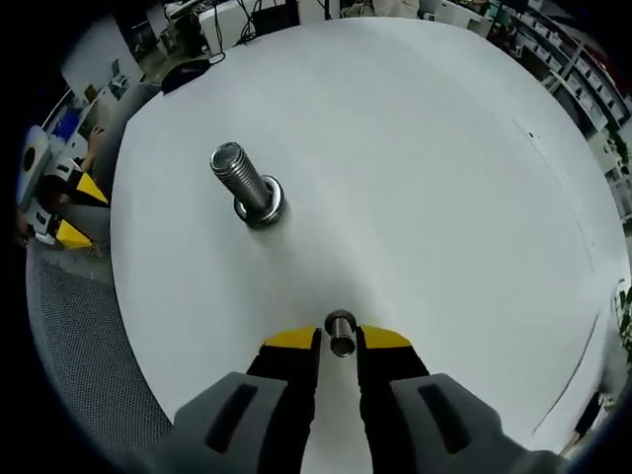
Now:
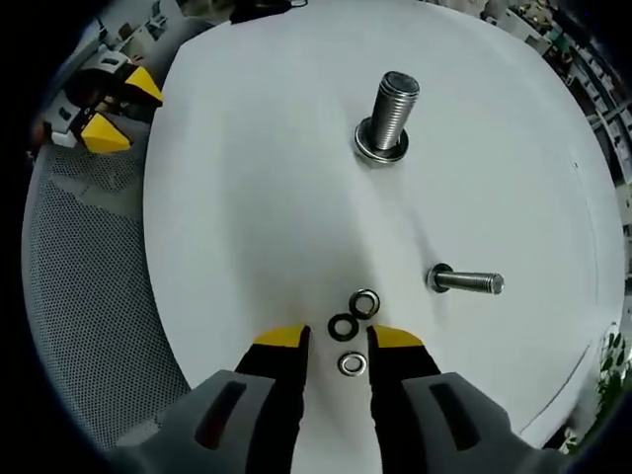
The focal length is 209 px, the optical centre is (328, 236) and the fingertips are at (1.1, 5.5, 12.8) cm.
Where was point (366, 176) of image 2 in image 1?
[256, 238]
